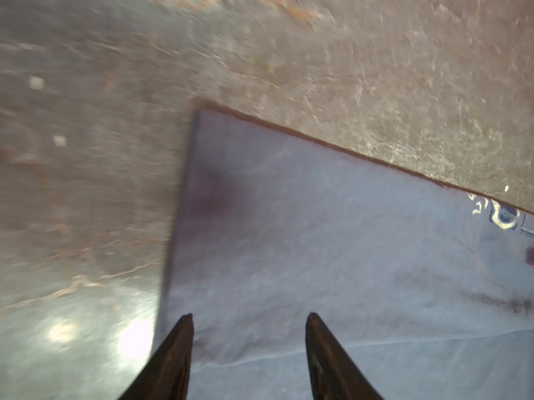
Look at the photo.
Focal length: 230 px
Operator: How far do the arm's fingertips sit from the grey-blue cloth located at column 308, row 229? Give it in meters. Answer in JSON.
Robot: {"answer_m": 0.094}
